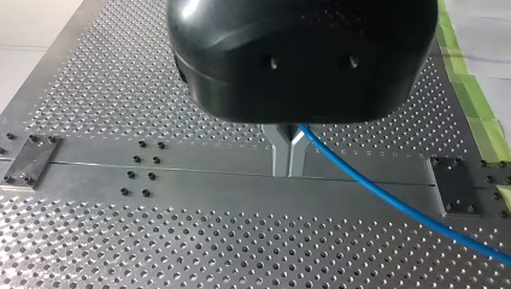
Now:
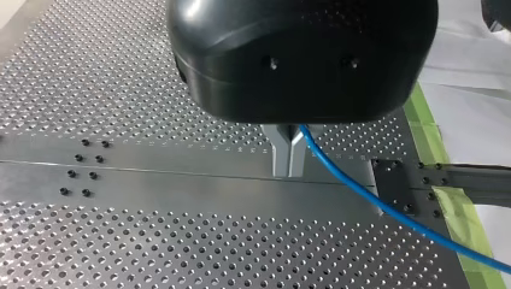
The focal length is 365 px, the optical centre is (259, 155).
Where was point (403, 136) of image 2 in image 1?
[462, 133]
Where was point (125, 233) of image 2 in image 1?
[186, 232]
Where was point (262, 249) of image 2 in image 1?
[321, 250]
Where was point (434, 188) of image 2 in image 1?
[499, 187]
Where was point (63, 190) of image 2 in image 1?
[123, 191]
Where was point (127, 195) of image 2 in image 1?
[184, 195]
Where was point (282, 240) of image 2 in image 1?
[341, 241]
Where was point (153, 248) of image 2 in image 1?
[213, 248]
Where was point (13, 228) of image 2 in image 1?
[79, 227]
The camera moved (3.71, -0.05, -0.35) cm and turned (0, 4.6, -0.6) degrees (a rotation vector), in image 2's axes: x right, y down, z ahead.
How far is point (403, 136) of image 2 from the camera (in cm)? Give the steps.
Match in image 1: (462, 133)
Lens distortion: small
With the camera's turn undone = (462, 133) rotated by (0, -4.6, 0.6) degrees = (425, 136)
Disparity in x = 425 - 403 = 22 px
Pixels from centre = 425 - 259 = 166 px
Depth = (focal length * move right - pixels from centre * move ahead) / disparity = (365 * 3.71 - 166 * (-0.35)) / 22 = (1354.15 - (-58.1)) / 22 = 1412.25 / 22 = 64.2 cm
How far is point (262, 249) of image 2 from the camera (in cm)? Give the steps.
Match in image 1: (321, 250)
Lens distortion: small
With the camera's turn undone = (321, 250) rotated by (0, -4.6, 0.6) degrees = (290, 250)
Disparity in x = 290 - 262 = 28 px
Pixels from centre = 290 - 259 = 31 px
Depth = (focal length * move right - pixels from centre * move ahead) / disparity = (365 * 3.71 - 31 * (-0.35)) / 28 = (1354.15 - (-10.85)) / 28 = 1365 / 28 = 48.8 cm
